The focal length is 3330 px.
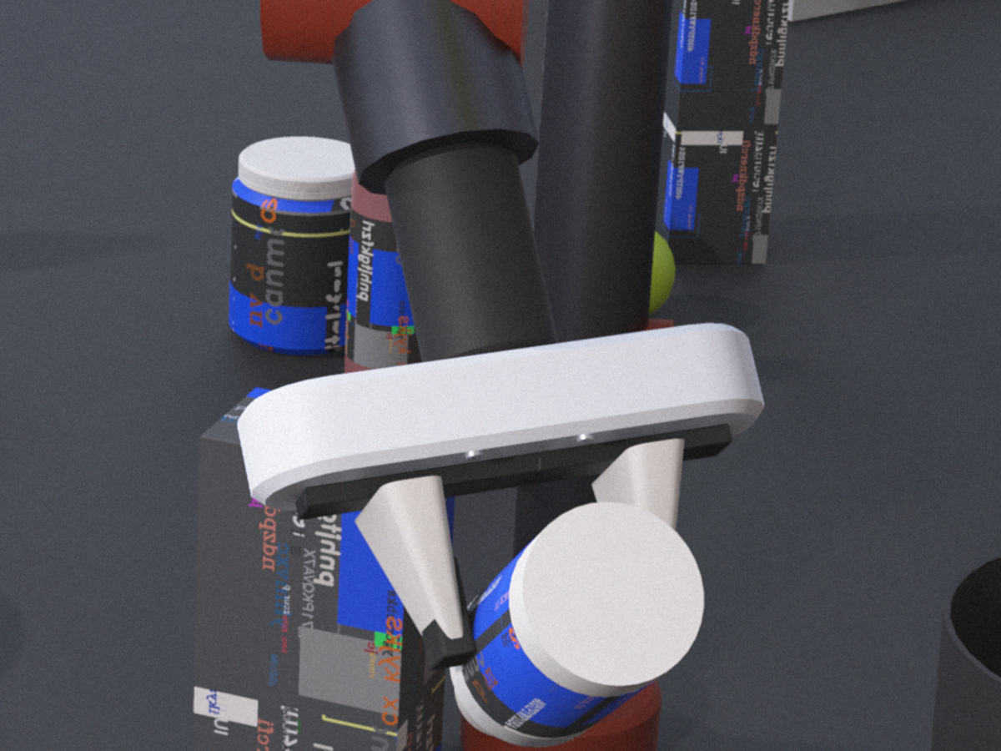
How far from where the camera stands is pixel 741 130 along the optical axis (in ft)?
7.179

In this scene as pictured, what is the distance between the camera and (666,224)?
2.217m

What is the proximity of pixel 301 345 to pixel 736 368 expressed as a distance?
1062mm

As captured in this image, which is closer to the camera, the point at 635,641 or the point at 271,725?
the point at 635,641

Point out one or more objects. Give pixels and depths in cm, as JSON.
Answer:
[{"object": "jar", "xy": [291, 244], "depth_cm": 200.2}]

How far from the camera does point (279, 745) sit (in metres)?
1.525

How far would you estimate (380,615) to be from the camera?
1483 mm

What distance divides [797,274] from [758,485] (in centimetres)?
34.9

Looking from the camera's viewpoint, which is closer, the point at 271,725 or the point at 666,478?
the point at 666,478

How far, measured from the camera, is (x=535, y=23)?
2.723 meters

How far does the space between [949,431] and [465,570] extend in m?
0.361

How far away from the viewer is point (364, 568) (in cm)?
147.7

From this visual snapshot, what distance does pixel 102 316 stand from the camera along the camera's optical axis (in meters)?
2.076

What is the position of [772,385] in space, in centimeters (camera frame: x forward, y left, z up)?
(203.2, -16.5, -0.6)

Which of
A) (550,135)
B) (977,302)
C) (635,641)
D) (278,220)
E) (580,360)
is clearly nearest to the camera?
(635,641)

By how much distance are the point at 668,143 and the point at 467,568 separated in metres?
0.521

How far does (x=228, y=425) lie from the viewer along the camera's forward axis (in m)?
1.493

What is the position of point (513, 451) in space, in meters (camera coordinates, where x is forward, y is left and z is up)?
(0.967, -0.004, -0.022)
